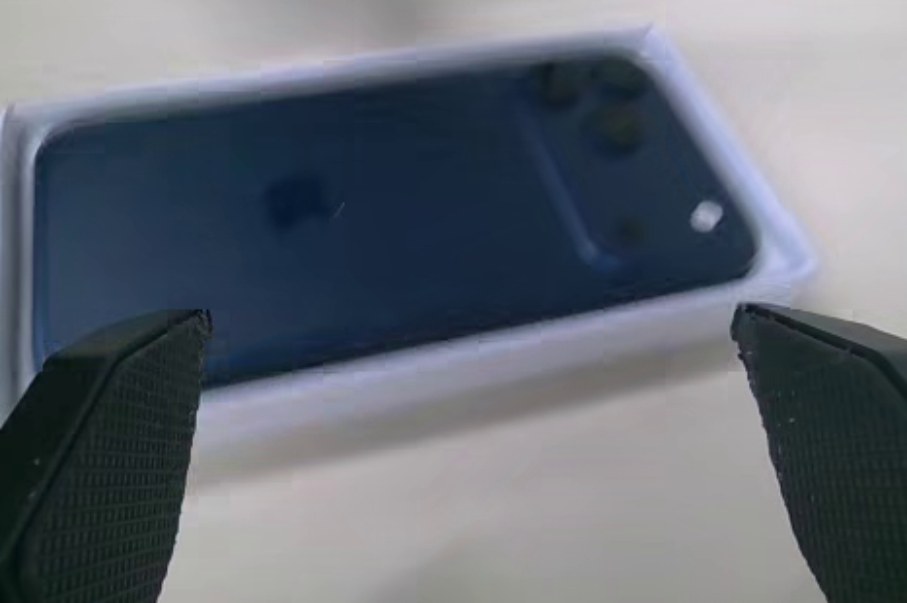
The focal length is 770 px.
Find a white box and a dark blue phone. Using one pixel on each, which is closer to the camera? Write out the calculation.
White box: at (374, 384), depth ≈ 16.1 cm
Dark blue phone: at (536, 230), depth ≈ 18.4 cm
Comparison: 16.1 < 18.4
Closer: white box
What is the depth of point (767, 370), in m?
0.093
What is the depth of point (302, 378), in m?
0.161
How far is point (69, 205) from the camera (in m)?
0.183
